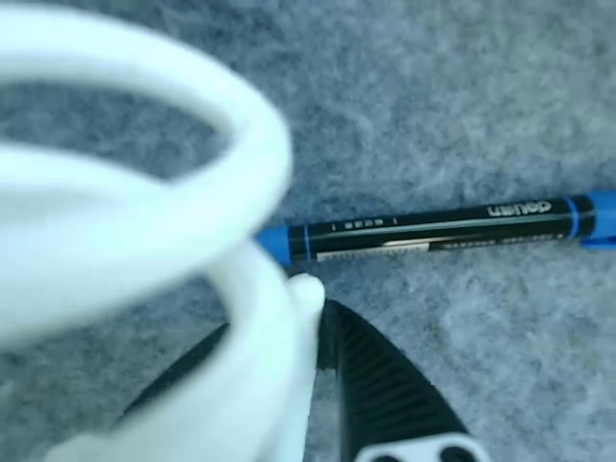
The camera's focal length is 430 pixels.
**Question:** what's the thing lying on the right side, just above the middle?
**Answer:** a black and blue deli marker

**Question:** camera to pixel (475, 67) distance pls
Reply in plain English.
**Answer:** It's about 11.2 cm away.

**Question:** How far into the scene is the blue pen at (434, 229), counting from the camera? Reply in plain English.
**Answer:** 11.0 cm, roughly.

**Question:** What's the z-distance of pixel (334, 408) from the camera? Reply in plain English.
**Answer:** The depth is 12.5 cm.

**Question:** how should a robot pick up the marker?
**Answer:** grip it across the middle of its barrel

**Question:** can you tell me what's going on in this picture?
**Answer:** a close-up of a speckled gray surface with a black and blue marker lying on it, partly blocked by a blurry white looped object and dark gripper parts.

